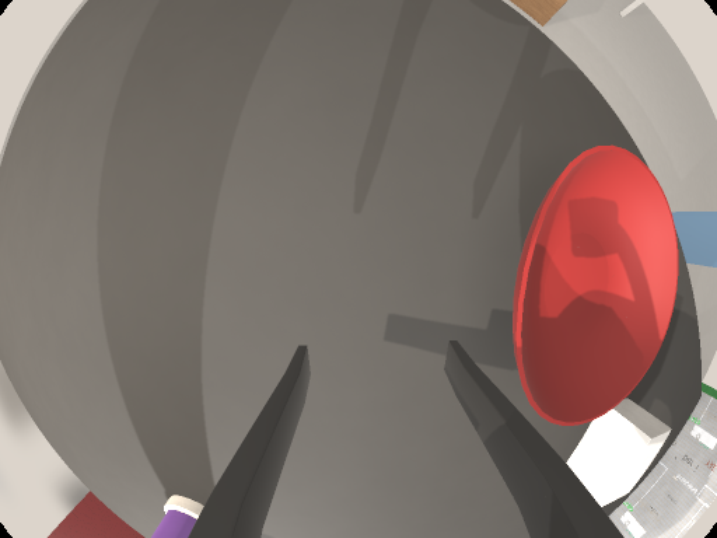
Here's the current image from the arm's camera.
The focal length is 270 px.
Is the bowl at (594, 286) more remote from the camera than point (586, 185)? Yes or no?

Yes.

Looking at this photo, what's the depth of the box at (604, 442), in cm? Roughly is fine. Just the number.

15

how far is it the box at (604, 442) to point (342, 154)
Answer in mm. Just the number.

348

